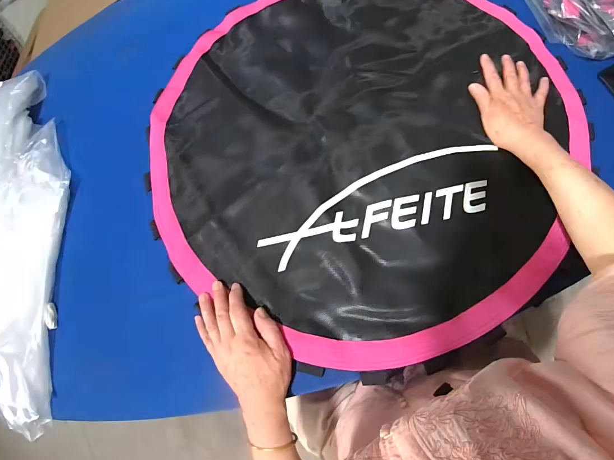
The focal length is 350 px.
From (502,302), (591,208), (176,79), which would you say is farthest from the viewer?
(176,79)

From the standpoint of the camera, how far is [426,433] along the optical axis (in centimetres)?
23.5

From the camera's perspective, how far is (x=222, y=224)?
49.4 centimetres

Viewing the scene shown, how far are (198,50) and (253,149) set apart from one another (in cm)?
27.0

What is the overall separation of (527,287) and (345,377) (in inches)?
10.26

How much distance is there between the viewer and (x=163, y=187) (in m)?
0.521

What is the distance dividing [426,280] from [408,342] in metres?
0.083

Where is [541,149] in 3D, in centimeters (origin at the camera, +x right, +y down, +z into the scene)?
(29.5, -10.0, 35.7)

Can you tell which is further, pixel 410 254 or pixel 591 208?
pixel 410 254

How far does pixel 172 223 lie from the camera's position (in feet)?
1.674

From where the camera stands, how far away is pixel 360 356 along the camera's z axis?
1.339 feet

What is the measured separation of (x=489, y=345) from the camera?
48.4cm

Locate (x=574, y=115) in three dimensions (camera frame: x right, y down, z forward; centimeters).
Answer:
(42.1, -18.2, 40.9)

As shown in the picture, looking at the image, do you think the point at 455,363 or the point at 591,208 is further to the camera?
the point at 455,363

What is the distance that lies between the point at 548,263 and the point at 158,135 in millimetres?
620

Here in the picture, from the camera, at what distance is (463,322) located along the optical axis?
38.6 cm

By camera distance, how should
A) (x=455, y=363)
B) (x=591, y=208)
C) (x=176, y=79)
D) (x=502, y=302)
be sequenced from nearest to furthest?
(x=591, y=208) < (x=502, y=302) < (x=455, y=363) < (x=176, y=79)

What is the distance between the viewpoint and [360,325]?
43.0cm

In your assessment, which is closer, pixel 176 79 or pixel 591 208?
pixel 591 208

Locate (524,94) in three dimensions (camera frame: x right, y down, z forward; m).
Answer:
(0.321, -0.206, 0.417)

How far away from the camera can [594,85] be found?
41.7 cm

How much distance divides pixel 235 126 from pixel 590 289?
52.6cm

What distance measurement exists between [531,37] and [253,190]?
0.563 m
